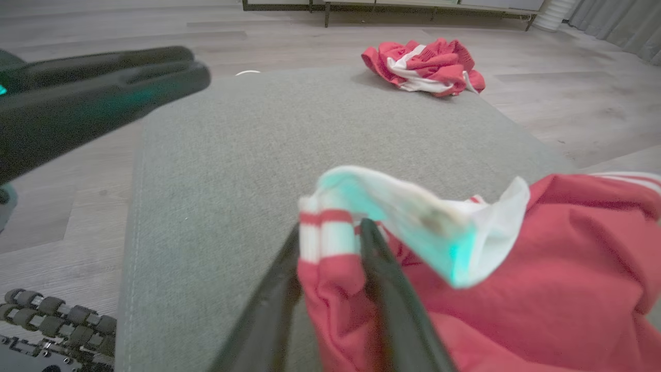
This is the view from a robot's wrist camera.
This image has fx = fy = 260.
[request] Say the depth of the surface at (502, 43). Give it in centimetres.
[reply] 182.1 cm
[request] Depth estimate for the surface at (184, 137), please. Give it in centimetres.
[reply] 27.2 cm
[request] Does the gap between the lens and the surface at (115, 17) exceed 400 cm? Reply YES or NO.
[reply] NO
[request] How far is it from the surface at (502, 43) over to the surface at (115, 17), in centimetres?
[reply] 263.5 cm
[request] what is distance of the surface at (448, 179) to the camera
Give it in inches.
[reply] 9.2 in
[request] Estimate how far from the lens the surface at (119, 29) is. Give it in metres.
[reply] 1.377 m
